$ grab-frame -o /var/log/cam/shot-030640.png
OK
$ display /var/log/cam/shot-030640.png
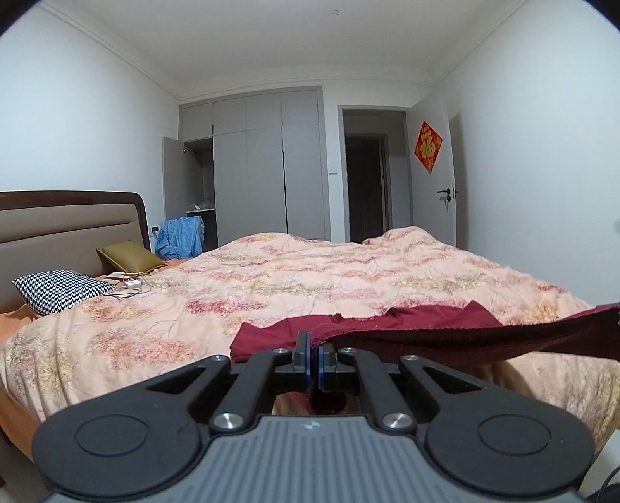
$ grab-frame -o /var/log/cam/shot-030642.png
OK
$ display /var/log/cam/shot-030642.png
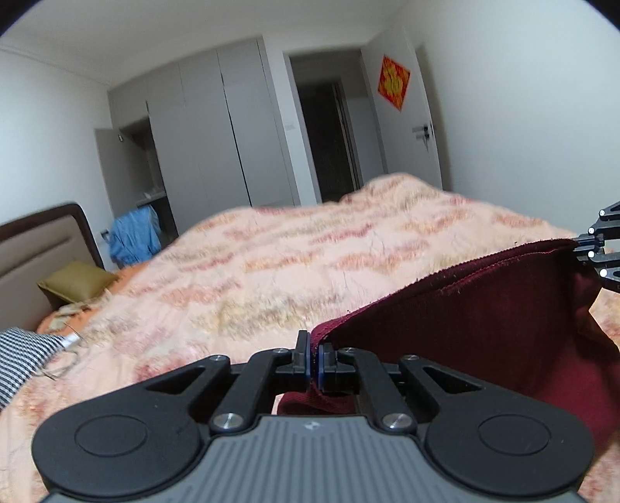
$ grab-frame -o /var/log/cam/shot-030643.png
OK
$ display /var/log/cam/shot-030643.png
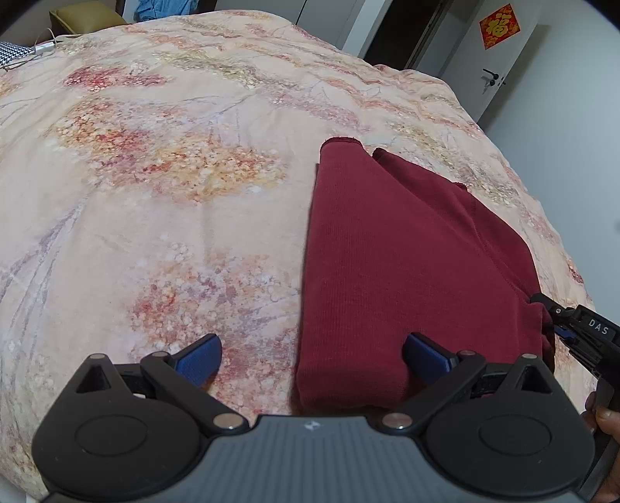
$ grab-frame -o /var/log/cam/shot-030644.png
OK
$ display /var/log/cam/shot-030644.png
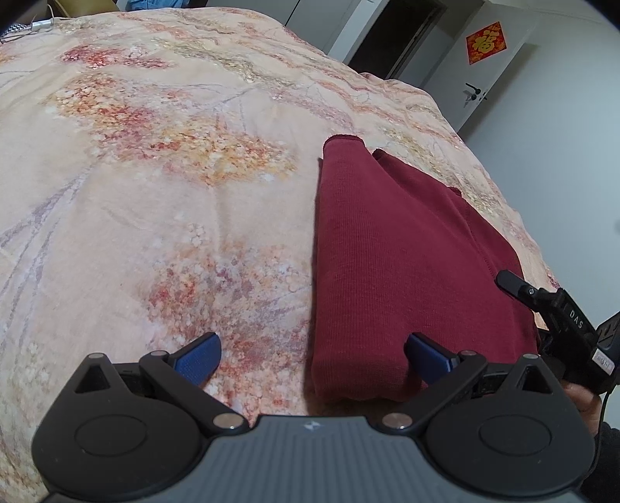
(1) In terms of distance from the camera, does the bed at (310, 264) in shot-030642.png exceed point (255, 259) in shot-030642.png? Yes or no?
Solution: No.
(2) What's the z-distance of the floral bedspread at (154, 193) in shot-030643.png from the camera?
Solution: 0.6 ft.
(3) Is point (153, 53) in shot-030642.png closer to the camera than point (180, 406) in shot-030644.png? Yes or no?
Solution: No.
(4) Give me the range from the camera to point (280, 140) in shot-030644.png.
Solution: 1.0 ft.
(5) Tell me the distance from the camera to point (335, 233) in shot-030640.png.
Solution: 10.6 ft.
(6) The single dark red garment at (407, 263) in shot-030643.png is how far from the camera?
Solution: 0.6 ft.
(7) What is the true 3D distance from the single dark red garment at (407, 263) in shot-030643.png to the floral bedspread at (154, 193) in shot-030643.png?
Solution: 0.6 ft.
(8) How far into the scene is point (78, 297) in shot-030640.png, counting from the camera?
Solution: 2.7 ft.
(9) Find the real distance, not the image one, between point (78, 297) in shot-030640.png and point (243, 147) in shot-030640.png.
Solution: 8.8 ft.
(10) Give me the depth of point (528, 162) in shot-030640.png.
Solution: 5.4 ft.
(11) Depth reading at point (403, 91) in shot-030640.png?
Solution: 9.5 ft.
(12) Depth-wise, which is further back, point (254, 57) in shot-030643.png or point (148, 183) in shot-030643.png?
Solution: Point (254, 57) in shot-030643.png.
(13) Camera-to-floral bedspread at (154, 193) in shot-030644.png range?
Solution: 0.5 ft.
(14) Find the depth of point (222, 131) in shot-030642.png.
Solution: 8.2 ft.
